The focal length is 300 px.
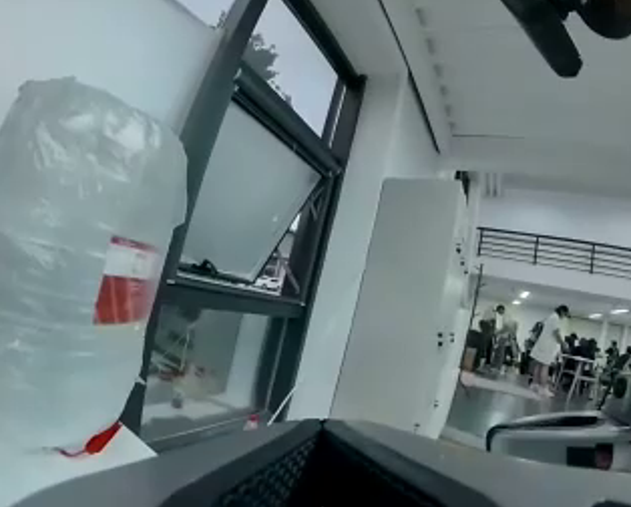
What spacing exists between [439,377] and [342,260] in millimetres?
876

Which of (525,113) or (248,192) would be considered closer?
(248,192)

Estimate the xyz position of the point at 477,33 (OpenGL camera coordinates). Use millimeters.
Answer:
(1070, 1506, -1664)

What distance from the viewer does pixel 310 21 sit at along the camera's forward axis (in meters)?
1.54

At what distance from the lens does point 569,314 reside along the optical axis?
4846 millimetres

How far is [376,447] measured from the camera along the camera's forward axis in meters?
0.08

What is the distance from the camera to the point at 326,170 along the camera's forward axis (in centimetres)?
177.4

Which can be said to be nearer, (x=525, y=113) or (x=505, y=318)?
(x=525, y=113)

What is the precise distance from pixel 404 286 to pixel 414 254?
17.3cm

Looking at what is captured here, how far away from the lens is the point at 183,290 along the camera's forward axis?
3.368 feet

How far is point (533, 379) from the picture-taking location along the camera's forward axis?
4.79 meters

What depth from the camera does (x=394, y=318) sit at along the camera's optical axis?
1447 mm

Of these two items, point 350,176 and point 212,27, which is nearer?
point 212,27

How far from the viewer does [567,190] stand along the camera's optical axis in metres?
4.29

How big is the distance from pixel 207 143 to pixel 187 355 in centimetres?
92.8

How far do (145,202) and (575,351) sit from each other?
277.79 inches

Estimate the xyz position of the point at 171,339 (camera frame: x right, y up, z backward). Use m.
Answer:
(-0.627, -0.366, -1.230)
